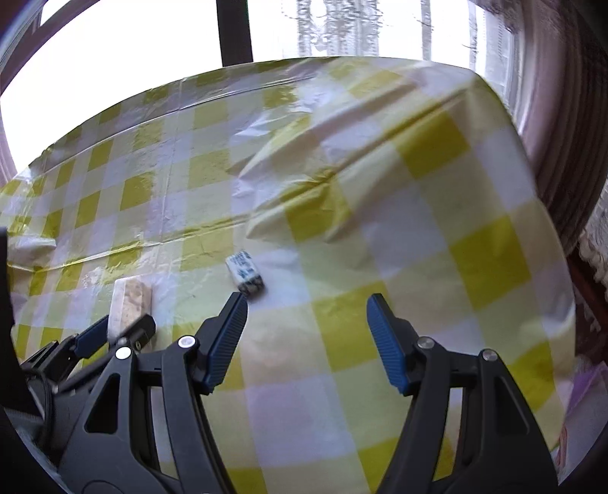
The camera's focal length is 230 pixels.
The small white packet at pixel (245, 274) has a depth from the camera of 17.2cm.
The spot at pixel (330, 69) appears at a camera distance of 31.0cm.
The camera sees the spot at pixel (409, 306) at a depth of 15.2cm.
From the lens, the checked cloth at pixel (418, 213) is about 16.3cm away.
